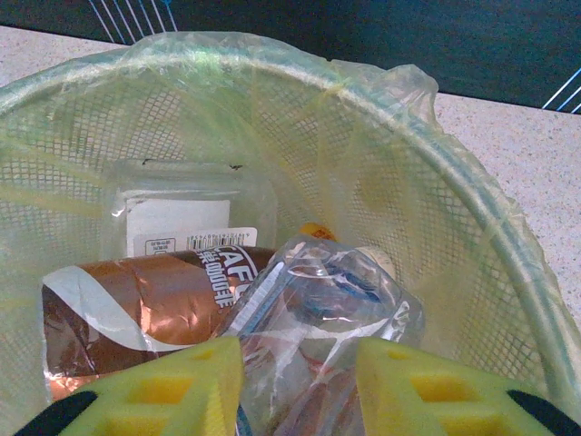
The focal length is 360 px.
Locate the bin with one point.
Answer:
(472, 190)

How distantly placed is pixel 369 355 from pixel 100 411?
5.6 centimetres

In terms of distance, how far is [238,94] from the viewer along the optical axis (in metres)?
0.151

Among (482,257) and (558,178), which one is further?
(558,178)

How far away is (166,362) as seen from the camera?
2.91 inches

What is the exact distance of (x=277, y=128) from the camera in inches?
6.44

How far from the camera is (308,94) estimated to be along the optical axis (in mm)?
142

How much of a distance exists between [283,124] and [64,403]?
130mm

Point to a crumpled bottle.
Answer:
[327,291]

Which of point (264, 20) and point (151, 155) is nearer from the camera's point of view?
point (151, 155)

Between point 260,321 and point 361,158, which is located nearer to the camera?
point 260,321

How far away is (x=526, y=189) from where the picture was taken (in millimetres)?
427

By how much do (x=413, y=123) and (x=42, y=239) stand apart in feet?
0.612

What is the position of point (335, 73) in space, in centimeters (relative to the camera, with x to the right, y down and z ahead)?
(1.7, -5.8, 13.9)

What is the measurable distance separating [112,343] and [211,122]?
4.10 inches

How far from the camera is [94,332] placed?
10.6 cm

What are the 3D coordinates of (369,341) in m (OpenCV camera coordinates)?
(0.019, 0.029, 0.086)

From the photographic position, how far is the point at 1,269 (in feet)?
0.558

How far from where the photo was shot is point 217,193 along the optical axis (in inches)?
7.00
